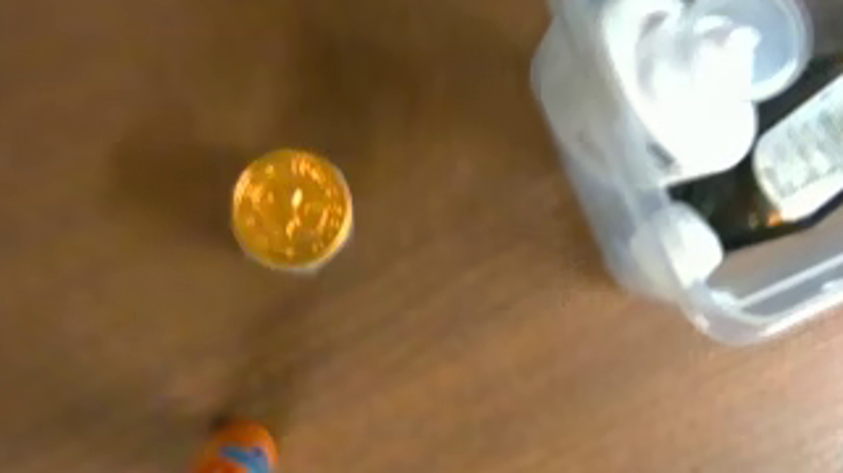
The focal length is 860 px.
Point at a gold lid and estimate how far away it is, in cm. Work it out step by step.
Pixel: (290, 214)
Edge pixels: (232, 210), (350, 210)
Span in the image = 350 - 232 = 118 px
Actual span ≈ 3.8 cm
Depth = focal length * actual span / span in the image = 860 * 3.8 / 118 = 27.7 cm
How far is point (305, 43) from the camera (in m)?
0.33
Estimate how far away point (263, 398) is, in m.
0.33
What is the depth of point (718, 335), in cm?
26.4
